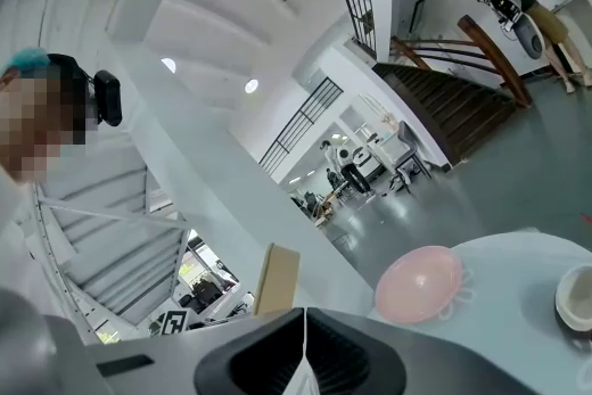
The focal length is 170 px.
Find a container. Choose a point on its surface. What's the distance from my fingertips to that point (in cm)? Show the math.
Where the fingertips would meet: pixel (292, 301), depth ≈ 10.7 cm
Container: pixel (276, 279), depth ≈ 20.1 cm
Ahead = object depth - fingertip depth = 20.1 - 10.7 = 9.4 cm
Right of the fingertips ≈ -2.6 cm
Down from the fingertips ≈ 1.9 cm
Distance = √(ahead² + right² + down²) = √(9.4² + (-2.6)² + 1.9²) = 9.9 cm
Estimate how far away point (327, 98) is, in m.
5.136
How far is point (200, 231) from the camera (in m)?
0.514
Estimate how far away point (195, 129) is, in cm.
48.4
